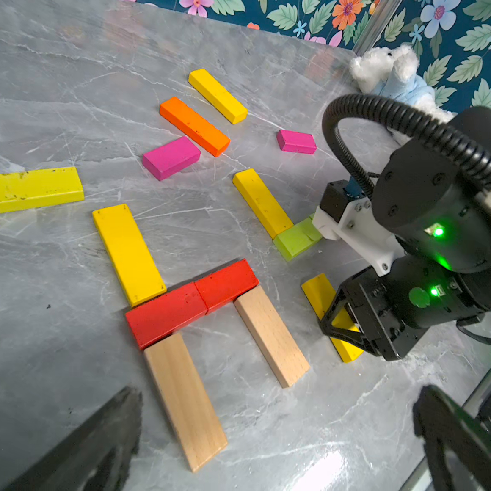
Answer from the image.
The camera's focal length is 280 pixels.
Based on the photo, the length of the long yellow bar at (128, 253) is estimated at 91mm.
